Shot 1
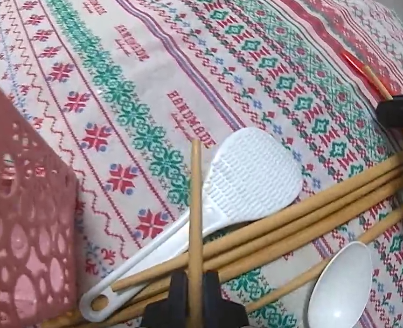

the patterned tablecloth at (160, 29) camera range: 0.258 m
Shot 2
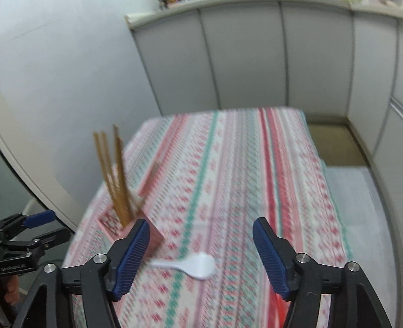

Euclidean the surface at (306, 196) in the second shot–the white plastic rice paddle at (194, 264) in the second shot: 0.258 m
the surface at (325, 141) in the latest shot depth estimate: 0.882 m
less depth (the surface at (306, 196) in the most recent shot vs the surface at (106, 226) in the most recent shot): the surface at (106, 226) in the most recent shot
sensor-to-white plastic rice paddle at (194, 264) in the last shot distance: 0.300 m
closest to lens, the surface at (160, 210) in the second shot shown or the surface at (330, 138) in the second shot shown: the surface at (160, 210) in the second shot shown
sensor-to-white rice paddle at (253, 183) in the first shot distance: 0.190 m
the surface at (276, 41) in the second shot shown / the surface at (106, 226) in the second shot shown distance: 1.044 m
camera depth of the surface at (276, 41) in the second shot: 0.747 m
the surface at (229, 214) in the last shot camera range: 0.359 m
